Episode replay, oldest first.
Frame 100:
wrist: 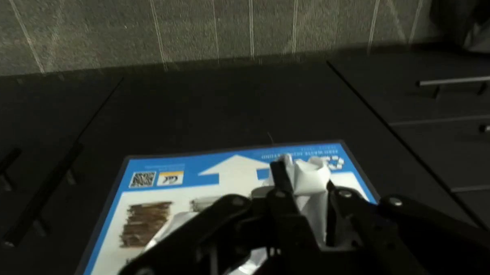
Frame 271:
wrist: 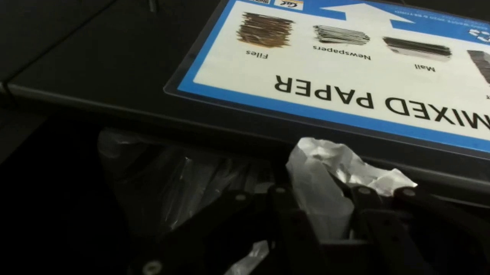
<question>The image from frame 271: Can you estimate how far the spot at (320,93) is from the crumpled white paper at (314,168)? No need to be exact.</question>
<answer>About 7 cm.</answer>
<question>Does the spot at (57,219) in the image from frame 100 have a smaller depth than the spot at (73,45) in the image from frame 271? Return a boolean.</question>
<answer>False</answer>
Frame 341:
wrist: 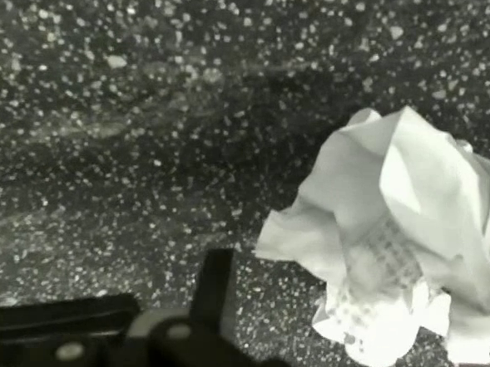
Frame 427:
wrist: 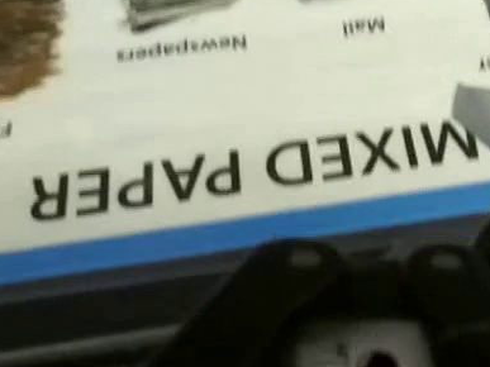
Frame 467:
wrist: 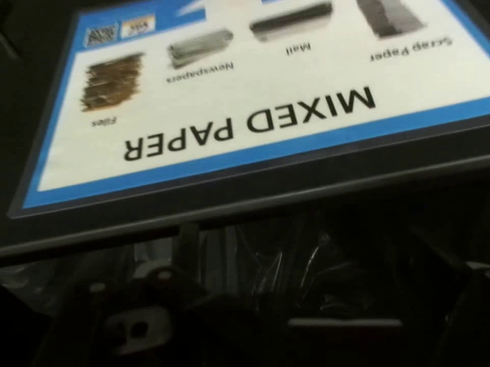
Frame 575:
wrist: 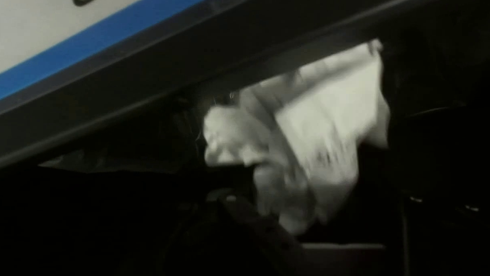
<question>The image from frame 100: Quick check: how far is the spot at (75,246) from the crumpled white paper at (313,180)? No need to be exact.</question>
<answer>About 24 cm.</answer>
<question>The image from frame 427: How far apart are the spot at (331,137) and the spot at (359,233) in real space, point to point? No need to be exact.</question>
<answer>About 4 cm.</answer>
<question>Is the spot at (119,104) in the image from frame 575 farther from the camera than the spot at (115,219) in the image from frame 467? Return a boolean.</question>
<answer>False</answer>
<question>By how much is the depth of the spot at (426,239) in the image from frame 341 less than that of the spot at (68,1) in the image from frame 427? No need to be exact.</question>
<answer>22 cm.</answer>
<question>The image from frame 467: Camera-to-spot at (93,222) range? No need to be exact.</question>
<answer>About 20 cm.</answer>
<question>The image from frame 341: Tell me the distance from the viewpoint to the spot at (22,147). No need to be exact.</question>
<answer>About 21 cm.</answer>
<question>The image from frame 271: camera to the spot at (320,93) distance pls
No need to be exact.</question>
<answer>About 19 cm.</answer>
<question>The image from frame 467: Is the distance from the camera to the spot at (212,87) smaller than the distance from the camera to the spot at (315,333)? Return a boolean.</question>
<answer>False</answer>
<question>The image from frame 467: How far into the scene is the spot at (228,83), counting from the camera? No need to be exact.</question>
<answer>About 24 cm.</answer>
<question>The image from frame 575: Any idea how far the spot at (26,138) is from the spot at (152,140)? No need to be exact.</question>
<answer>About 21 cm.</answer>
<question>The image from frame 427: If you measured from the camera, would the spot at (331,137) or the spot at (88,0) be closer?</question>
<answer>The spot at (331,137).</answer>
